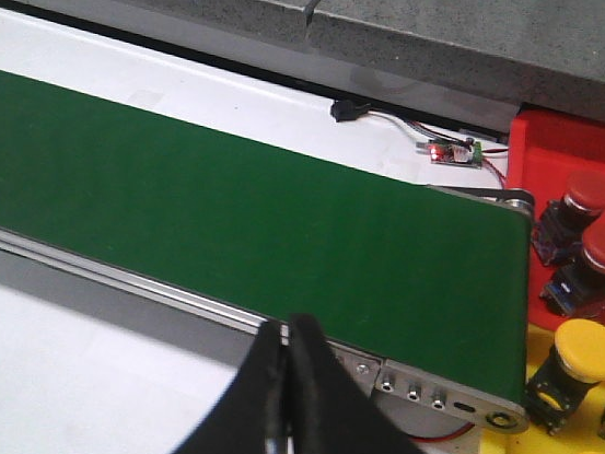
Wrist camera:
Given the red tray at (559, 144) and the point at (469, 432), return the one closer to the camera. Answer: the point at (469, 432)
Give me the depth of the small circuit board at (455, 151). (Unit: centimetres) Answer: about 52.9 cm
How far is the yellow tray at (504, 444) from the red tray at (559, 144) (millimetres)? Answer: about 325 mm
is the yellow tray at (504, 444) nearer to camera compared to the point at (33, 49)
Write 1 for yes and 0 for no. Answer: 1
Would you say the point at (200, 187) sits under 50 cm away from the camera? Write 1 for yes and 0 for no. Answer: 1
